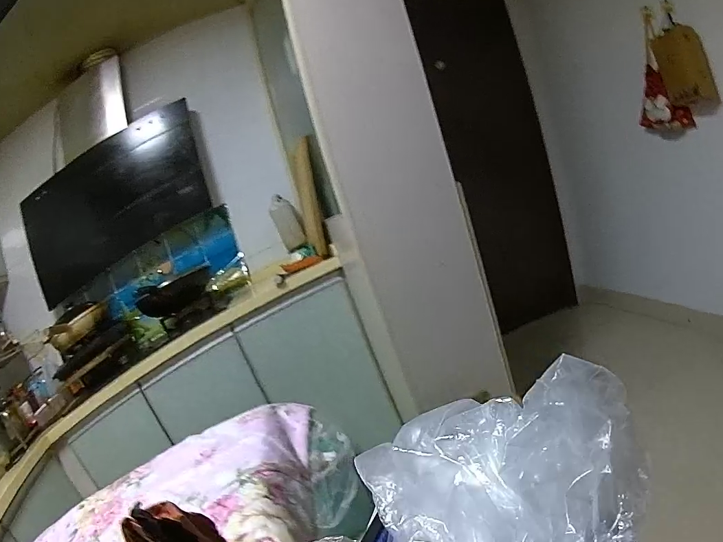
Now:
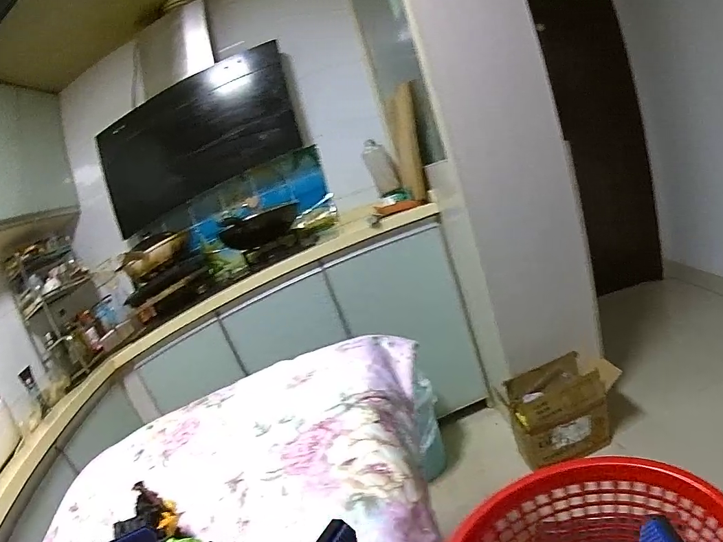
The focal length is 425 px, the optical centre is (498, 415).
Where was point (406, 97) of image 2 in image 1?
[304, 152]
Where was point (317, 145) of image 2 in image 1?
[226, 205]
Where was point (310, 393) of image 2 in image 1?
[213, 469]
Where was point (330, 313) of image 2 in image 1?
[246, 377]
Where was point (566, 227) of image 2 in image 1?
[464, 269]
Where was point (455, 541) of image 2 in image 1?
out of view
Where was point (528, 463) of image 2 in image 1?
hidden
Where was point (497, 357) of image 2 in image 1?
[409, 406]
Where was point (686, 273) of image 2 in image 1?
[600, 296]
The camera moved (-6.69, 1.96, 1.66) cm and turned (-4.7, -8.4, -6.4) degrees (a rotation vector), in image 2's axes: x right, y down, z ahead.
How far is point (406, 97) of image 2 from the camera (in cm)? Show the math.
In image 1: (304, 152)
Lens distortion: too large to triangulate
Depth: about 95.8 cm
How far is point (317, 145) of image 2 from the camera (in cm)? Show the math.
In image 1: (226, 205)
Lens distortion: too large to triangulate
Depth: about 133.9 cm
